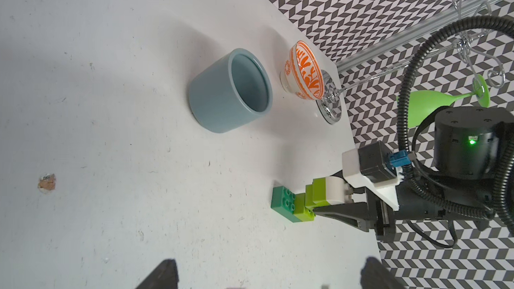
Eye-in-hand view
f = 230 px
With respect to the gripper, is the white brick near [334, 190] located on the left or on the right?
Right

how much further does the gripper need to advance to be level with the white brick near [334, 190]
I need it in centimeters.
19.1 centimetres

